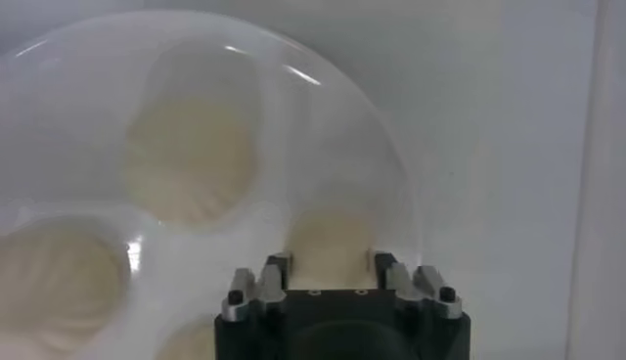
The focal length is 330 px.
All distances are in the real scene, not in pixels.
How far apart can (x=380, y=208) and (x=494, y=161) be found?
0.110 meters

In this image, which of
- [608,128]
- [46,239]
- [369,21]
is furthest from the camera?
[608,128]

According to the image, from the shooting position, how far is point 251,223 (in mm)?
224

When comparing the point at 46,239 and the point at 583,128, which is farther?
the point at 583,128

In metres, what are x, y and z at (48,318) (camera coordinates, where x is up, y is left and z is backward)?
(-0.080, 0.160, -0.192)

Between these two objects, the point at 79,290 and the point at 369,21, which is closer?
the point at 79,290

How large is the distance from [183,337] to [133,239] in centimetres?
7.4

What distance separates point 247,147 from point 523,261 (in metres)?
0.256

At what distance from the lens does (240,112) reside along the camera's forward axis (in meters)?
0.212

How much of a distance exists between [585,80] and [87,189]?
0.396m

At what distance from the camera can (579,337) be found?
0.997 ft

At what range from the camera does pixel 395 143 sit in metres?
0.245

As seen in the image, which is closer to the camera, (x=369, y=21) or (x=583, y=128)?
(x=369, y=21)

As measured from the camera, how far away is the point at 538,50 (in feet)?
0.879

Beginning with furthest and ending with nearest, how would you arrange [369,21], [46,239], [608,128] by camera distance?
[608,128] > [369,21] > [46,239]

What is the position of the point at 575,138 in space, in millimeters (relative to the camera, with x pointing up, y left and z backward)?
(40, -230, -285)

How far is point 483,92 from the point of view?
0.259 m

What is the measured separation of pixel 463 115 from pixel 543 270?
0.163m

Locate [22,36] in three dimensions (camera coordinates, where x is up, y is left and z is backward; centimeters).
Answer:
(8.5, 17.0, -18.7)

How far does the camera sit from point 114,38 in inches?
7.19

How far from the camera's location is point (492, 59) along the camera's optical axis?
0.259m

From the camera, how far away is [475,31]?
0.253 metres

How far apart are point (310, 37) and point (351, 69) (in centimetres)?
3.6
